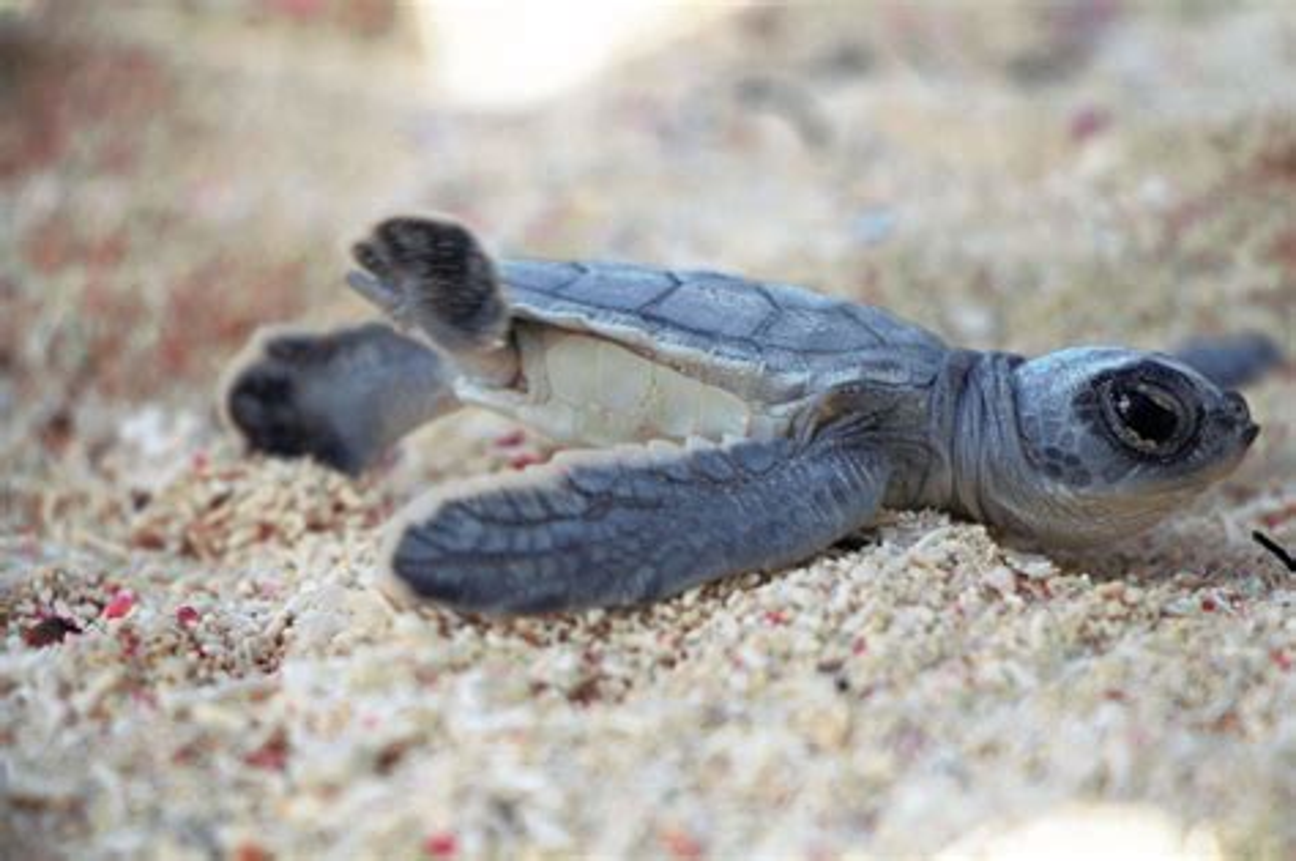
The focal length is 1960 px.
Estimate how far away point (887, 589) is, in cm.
15.4
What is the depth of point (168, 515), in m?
0.203
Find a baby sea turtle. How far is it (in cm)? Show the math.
Position in the image: (717, 425)
Edge pixels: (225, 400), (1250, 441)
Apparent size = √((1250 - 225)² + (441 - 400)²) = 1026 px
Actual size ≈ 9.0 cm
Distance from the camera = focal length × actual size / apparent size = 1960 × 9.0 / 1026 = 17.2 cm
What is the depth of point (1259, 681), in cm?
14.6
